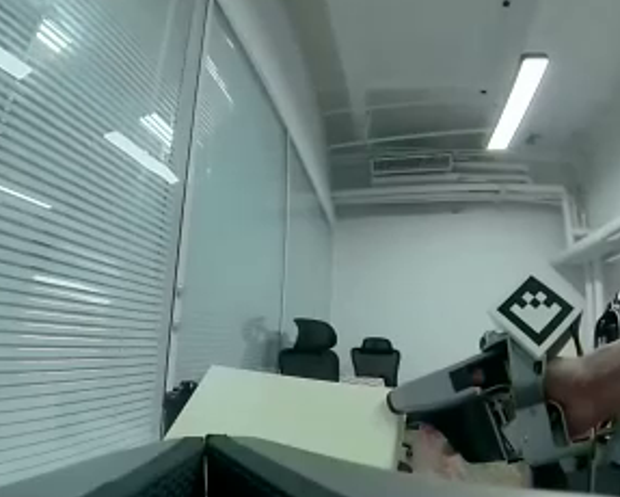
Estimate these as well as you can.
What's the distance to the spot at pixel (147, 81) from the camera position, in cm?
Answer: 76.2 cm, roughly.
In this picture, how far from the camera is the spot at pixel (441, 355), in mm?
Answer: Depth: 3581 mm.
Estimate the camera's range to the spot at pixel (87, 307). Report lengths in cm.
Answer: Roughly 53.1 cm from the viewpoint.
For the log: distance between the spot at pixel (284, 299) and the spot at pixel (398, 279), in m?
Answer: About 2.318 m apart.
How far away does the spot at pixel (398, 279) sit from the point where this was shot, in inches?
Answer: It's 153.2 in away.
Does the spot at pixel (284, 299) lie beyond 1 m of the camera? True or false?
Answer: True.
